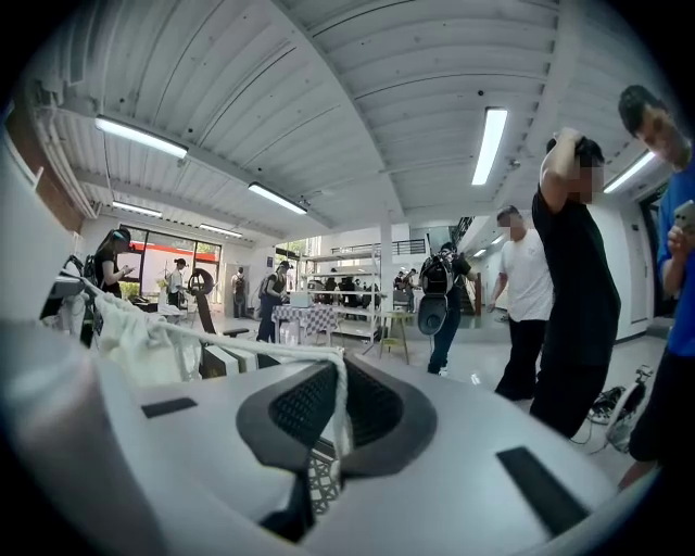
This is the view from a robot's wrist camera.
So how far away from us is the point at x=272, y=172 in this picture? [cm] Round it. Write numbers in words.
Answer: Two hundred twenty-three centimetres
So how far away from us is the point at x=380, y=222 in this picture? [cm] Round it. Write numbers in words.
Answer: Three hundred sixty-three centimetres
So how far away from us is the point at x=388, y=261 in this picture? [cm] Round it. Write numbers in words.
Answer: Three hundred fifty-seven centimetres
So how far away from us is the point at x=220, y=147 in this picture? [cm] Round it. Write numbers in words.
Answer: One hundred fifty-four centimetres
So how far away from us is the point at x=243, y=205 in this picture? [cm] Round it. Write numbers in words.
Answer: Three hundred sixteen centimetres
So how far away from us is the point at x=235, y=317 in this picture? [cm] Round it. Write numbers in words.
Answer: Four hundred fifty-eight centimetres
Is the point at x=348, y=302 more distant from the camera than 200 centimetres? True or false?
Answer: True
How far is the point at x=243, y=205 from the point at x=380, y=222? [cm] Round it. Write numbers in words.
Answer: Three hundred twelve centimetres
